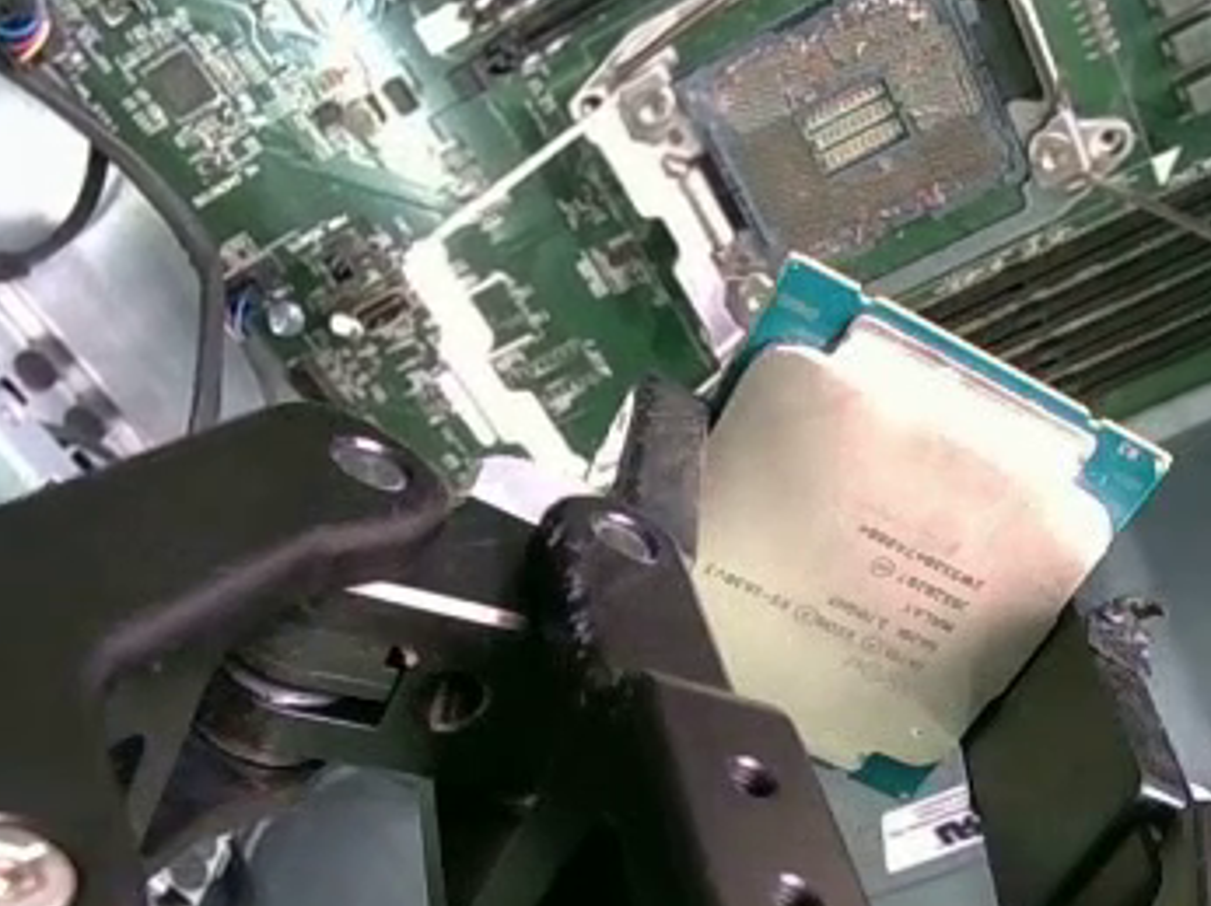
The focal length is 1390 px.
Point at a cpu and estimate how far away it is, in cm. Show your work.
Position in the image: (918, 561)
Edges: (708, 442), (1045, 635)
Size in the image = √((1045 − 708)² + (635 − 442)²) = 388 px
Real size ≈ 4.2 cm
Depth = focal length × real size ÷ size in the image = 1390 × 4.2 ÷ 388 = 15.0 cm
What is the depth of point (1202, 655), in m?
0.261
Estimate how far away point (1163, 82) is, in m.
0.285
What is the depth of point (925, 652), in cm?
15.2
